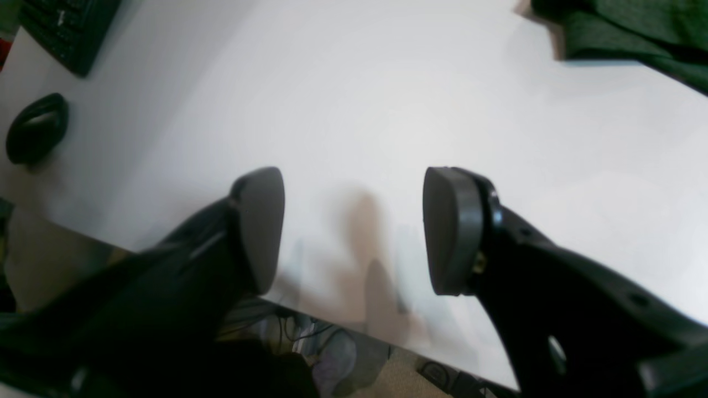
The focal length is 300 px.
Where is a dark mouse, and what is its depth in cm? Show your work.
Location: (36, 127)
Endpoints: (20, 112), (54, 146)
Size in pixels = √((54 - 20)² + (146 - 112)²) = 48 px
Actual size ≈ 5.2 cm
Distance from the camera = focal length × actual size / size in pixels = 300 × 5.2 / 48 = 32.5 cm
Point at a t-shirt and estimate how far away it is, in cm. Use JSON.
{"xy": [636, 34], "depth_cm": 13.8}
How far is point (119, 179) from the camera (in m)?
0.290
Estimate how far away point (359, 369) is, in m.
0.866
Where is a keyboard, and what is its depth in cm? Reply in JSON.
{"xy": [67, 27], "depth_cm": 33.0}
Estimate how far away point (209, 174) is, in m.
0.246
